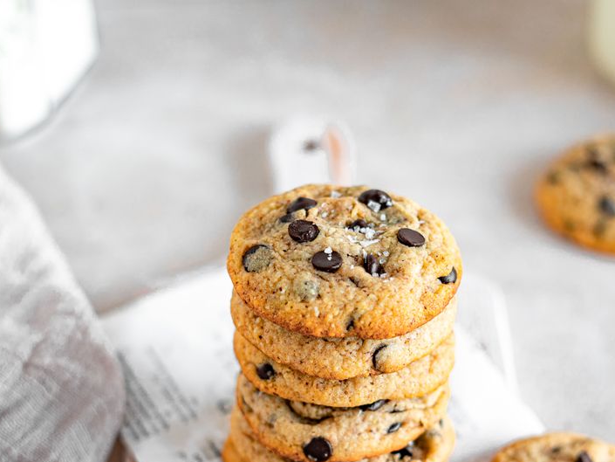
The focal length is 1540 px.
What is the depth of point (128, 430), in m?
0.57
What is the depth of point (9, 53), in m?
0.66
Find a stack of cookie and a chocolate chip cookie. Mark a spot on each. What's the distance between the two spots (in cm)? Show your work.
Stack of cookie: at (342, 361), depth: about 48.6 cm
Chocolate chip cookie: at (343, 262), depth: about 48.6 cm
Gap across the image: about 3.1 cm
Depth gap = 48.6 - 48.6 = 0.0 cm
Distance = sqrt(gap across the image^2 + depth gap^2) = sqrt(3.1^2 + 0.0^2) = 3.1 cm
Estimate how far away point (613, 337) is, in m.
0.64
